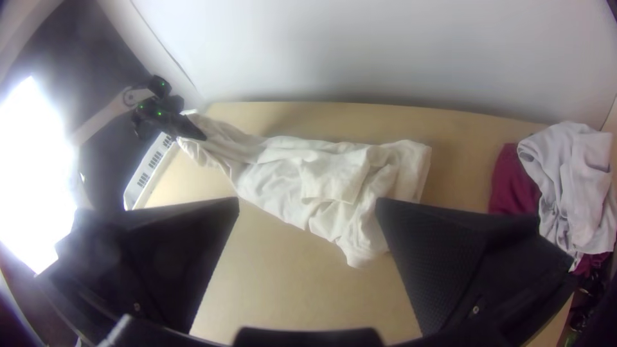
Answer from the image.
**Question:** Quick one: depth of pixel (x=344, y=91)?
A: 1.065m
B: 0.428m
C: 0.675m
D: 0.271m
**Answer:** C

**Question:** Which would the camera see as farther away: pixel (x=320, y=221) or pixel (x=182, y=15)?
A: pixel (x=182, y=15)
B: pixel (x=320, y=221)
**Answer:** A

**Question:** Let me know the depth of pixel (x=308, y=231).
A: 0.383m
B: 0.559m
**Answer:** A

